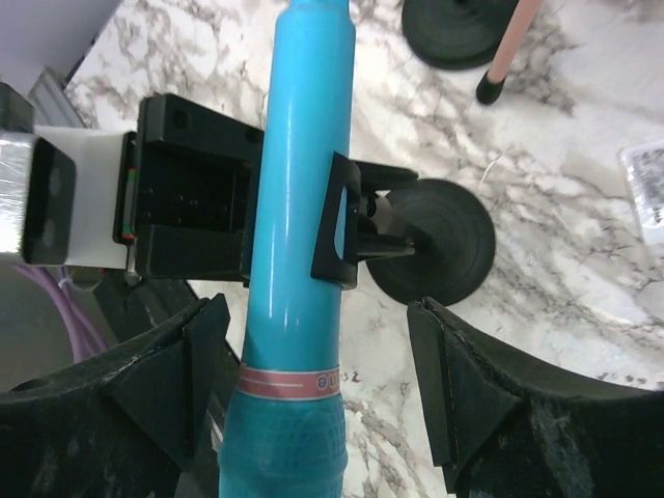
Query: If a robot that mixes up left and right were told to grab the one on the right in this view, which of the blue microphone at 302,188 or the pink tripod leg at 508,43 would it grab?
(a) the pink tripod leg
(b) the blue microphone
Result: b
Query: Does nudging the pink tripod leg at 508,43 toward the left edge of the picture mean closing in on the blue microphone at 302,188 sideways?
(a) no
(b) yes
Result: b
Query: To push the black round-based mic holder at 435,253 aside, should the gripper travel along the left or right part of the frame?
(a) left
(b) right
Result: b
Query: If a portrait-mode effect kept the foreground crisp and blurred the background, which of the blue microphone at 302,188 or the pink tripod leg at 508,43 would end up blurrier?
(a) the blue microphone
(b) the pink tripod leg
Result: b
